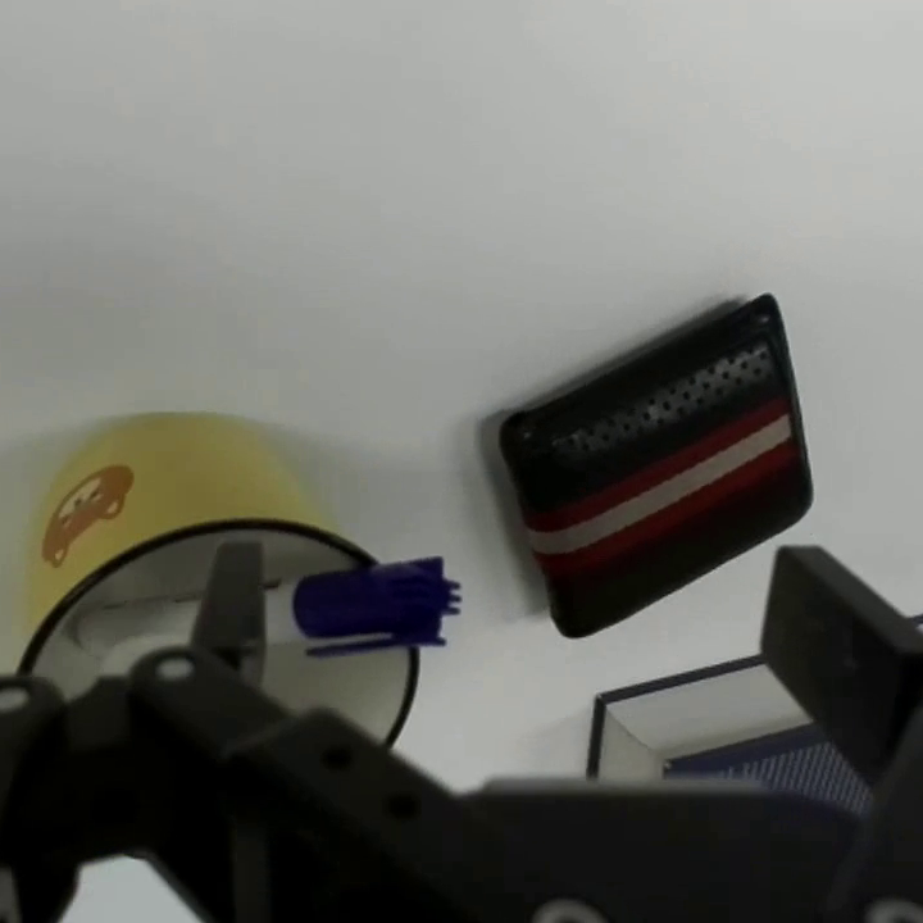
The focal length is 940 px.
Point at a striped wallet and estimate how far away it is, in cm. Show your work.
Pixel: (655, 459)
Endpoints: (527, 537), (796, 397)
Size in the image = √((796 - 527)² + (537 - 397)²) = 303 px
True size ≈ 10.5 cm
Distance = focal length × true size / size in the image = 940 × 10.5 / 303 = 32.6 cm
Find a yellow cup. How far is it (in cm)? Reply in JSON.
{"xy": [177, 485], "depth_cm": 23.6}
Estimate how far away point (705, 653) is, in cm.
39.3
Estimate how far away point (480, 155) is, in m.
0.275
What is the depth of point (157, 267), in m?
0.260
